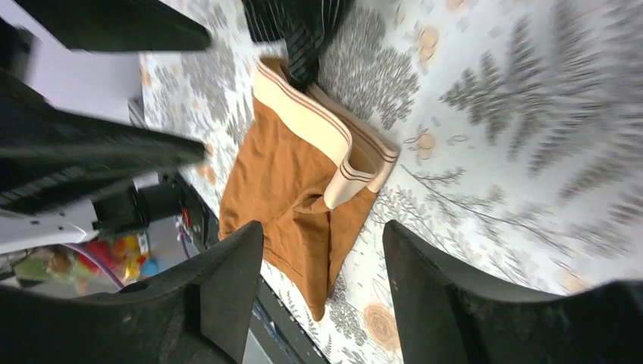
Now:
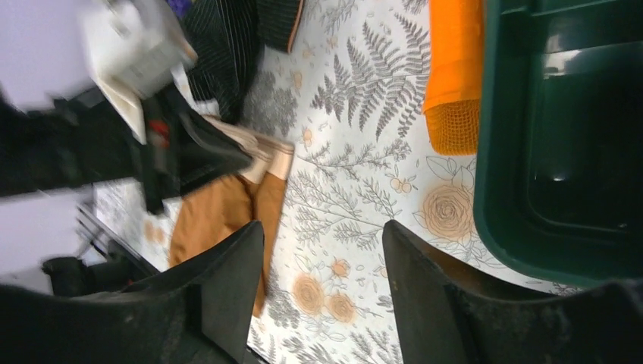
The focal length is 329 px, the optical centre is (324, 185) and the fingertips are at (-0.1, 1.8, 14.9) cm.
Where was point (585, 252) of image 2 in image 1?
out of view
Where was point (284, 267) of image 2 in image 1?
[357, 284]
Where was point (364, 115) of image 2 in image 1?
[549, 153]
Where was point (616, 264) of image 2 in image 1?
out of view
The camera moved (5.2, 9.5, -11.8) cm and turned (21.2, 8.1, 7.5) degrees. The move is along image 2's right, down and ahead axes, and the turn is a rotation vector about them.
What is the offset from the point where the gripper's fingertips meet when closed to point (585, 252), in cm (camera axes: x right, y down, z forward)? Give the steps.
Match in image 1: out of view, so can't triangulate
Depth ≈ 16.7 cm
Right of the camera ≈ 13.4 cm
Down from the camera ≈ 3.4 cm
From the fingertips = (right, down, depth) − fingertips = (13.4, 3.4, 16.7) − (-0.1, 1.8, 14.9) = (13.5, 1.6, 1.8) cm
Would closing now pinch that exact spot? no
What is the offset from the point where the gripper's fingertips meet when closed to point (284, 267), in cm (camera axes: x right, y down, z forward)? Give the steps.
Match in image 1: (357, 284)
Lens distortion: small
With the camera's turn undone = (357, 284) rotated by (-21.2, -8.1, -7.5) degrees = (336, 436)
Parallax in y = 436 − 267 = 169 px
Pixels from centre = 436 − 185 = 251 px
Depth = (focal length × move down − pixels from centre × move ahead) ÷ parallax = (329 × 9.5 − 251 × (-11.8)) ÷ 169 = (3125.5 − (-2961.8)) ÷ 169 = 6087.3 ÷ 169 = 36.0 cm
Right of the camera = (x − centre x) × depth ÷ focal length = (284 − 324) × 36.0 ÷ 329 = -4.4 cm
Down from the camera = (y − centre y) × depth ÷ focal length = (267 − 185) × 36.0 ÷ 329 = 9.0 cm
From the fingertips = (right, down, depth) − fingertips = (-4.4, 9.0, 36.0) − (-0.1, 1.8, 14.9) = (-4.3, 7.2, 21.1) cm
Would closing now pinch that exact spot? no
